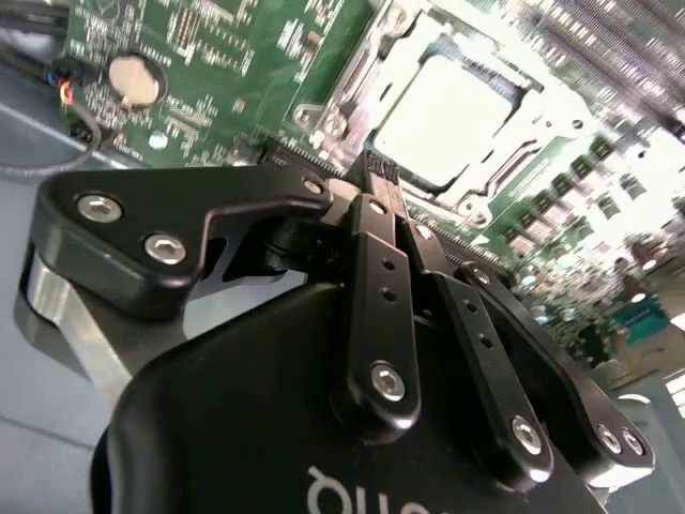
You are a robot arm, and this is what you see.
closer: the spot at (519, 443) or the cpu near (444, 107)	The spot at (519, 443)
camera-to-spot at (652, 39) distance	6 inches
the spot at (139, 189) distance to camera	3 inches
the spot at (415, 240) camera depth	5 inches
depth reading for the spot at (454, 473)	3 inches
